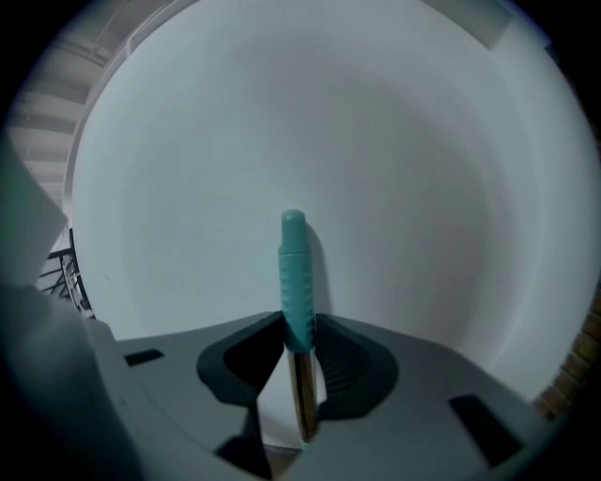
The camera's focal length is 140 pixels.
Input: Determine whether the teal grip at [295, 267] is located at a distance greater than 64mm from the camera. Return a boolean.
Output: True
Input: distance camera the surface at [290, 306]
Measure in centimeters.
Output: Approximately 9.7cm
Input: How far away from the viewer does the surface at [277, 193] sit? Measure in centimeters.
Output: Approximately 9.7cm
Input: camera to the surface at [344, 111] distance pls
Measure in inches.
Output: Approximately 3.4in
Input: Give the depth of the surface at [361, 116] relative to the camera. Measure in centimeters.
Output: Approximately 8.5cm
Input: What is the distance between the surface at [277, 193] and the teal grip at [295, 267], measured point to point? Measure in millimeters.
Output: Approximately 53mm
